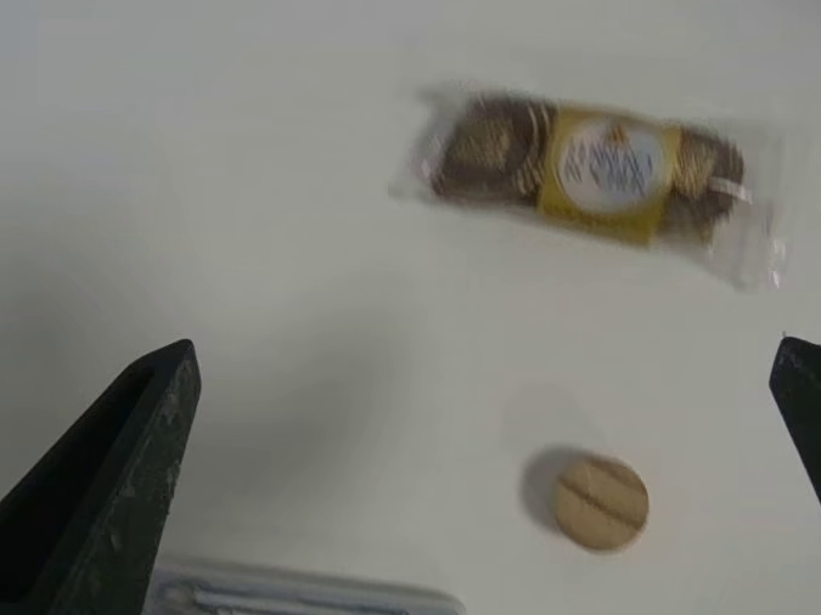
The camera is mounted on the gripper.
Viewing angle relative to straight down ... 14 deg
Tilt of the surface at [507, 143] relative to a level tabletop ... 18 deg
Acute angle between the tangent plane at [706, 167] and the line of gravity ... 69 deg
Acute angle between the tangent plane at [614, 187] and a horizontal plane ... 34 deg
